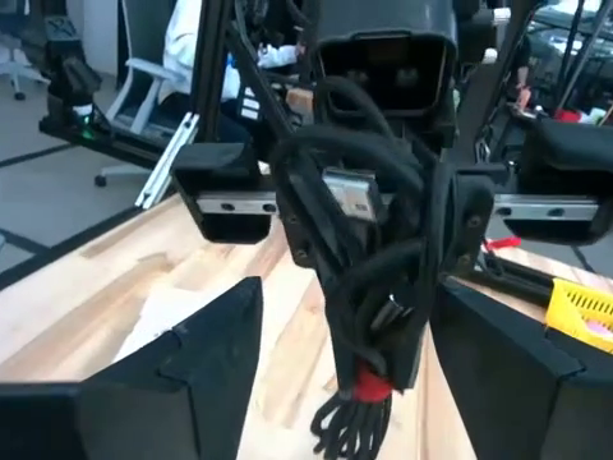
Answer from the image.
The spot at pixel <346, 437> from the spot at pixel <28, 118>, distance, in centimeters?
Best guess: 360.4 cm.
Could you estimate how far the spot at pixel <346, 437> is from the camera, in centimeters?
That's 15.0 cm.
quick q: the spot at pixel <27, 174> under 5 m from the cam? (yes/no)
Yes.
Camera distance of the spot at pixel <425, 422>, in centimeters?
Its depth is about 34.0 cm.
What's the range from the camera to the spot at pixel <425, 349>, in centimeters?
I'd estimate 42.3 cm.
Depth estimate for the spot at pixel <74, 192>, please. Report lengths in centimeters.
225.2 cm.
